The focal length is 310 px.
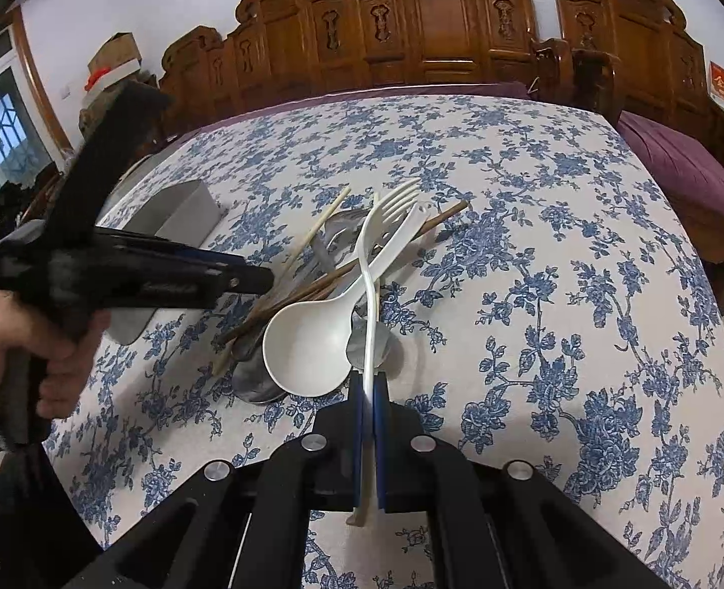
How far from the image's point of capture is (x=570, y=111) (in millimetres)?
408

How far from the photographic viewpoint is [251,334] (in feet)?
0.678

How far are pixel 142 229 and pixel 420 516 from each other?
0.447 meters

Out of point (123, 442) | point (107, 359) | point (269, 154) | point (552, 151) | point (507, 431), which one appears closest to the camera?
point (507, 431)

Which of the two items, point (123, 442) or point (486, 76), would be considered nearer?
point (123, 442)

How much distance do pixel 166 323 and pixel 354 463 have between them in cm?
25.8

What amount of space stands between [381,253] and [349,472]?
0.463 ft

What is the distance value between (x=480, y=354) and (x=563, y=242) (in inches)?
5.11

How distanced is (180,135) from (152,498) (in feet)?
6.631

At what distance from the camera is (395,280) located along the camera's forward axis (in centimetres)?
22.5

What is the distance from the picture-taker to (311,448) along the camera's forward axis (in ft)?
0.251

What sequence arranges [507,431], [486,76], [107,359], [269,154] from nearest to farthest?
[507,431], [107,359], [269,154], [486,76]

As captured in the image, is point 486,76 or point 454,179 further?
point 486,76

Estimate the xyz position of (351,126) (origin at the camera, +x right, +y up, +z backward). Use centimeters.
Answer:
(-1.8, 27.9, -46.3)

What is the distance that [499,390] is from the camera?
15.7cm

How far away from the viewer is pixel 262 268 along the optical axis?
0.654ft

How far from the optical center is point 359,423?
9.4cm

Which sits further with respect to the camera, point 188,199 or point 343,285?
point 188,199

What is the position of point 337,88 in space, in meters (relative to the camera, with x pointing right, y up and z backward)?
(-0.110, 0.889, -1.125)

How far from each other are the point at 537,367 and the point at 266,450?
0.551 feet

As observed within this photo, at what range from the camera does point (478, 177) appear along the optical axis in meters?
0.292

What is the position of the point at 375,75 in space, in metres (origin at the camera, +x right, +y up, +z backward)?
(0.049, 0.896, -1.039)

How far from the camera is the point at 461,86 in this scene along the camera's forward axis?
34.83 inches
